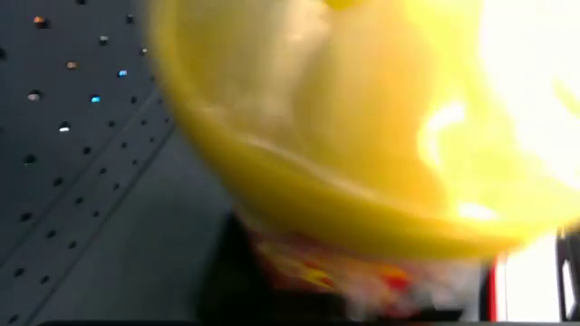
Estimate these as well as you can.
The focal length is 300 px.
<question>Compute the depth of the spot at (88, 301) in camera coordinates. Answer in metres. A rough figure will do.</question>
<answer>0.20 m</answer>
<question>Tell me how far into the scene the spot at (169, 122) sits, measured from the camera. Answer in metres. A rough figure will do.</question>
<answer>0.28 m</answer>
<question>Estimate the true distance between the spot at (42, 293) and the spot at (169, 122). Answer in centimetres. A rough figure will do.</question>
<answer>16 cm</answer>
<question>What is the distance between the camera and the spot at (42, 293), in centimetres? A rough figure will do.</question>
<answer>20 cm</answer>
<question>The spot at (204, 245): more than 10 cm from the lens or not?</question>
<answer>yep</answer>
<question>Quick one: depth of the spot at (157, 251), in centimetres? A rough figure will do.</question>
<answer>22 cm</answer>
